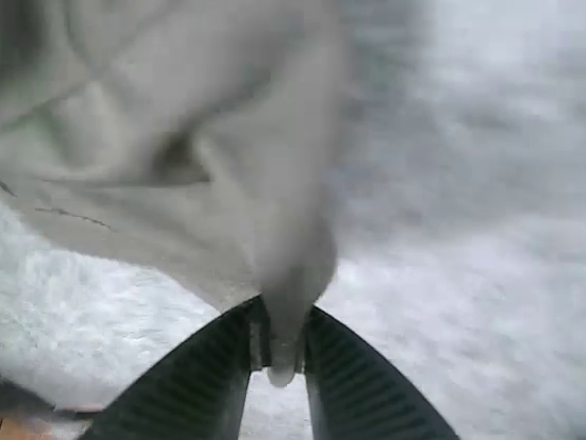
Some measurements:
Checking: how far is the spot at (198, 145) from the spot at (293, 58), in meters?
I get 0.039 m.
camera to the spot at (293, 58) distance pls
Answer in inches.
5.1 in.
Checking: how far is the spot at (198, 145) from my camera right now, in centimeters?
About 14.6 cm from the camera.
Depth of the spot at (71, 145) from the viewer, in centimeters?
The spot at (71, 145) sits about 15.1 cm away.
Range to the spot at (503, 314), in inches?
Roughly 7.4 in from the viewpoint.
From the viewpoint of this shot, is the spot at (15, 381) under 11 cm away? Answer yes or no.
No
